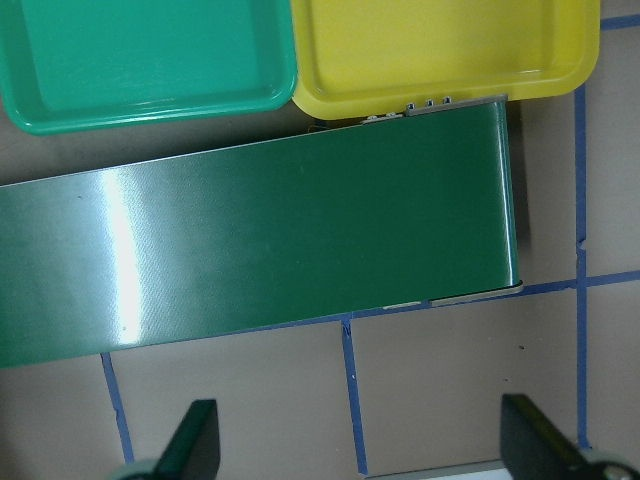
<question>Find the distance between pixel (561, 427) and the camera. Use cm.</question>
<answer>The depth is 50.0cm.</answer>
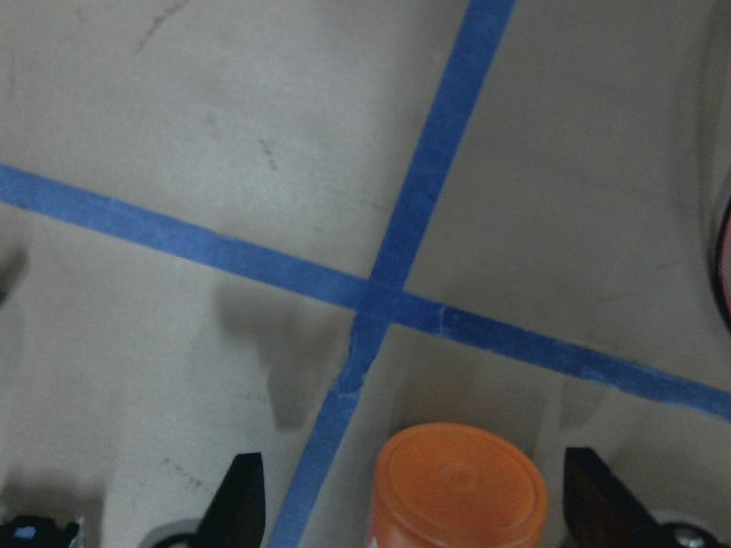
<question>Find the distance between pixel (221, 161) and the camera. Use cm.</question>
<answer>The depth is 13.4cm.</answer>
